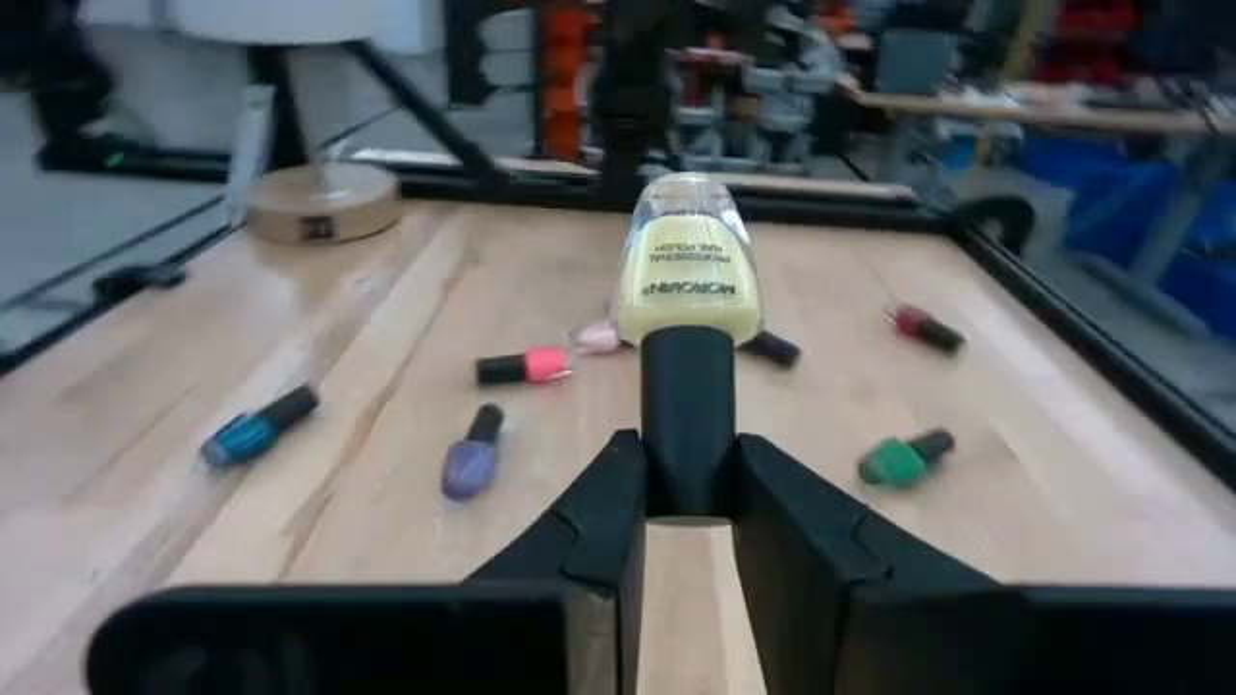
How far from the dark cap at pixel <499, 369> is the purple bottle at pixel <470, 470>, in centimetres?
9cm
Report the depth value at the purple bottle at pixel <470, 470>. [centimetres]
31cm
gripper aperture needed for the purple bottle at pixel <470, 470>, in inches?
1in
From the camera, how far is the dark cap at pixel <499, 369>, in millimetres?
392mm
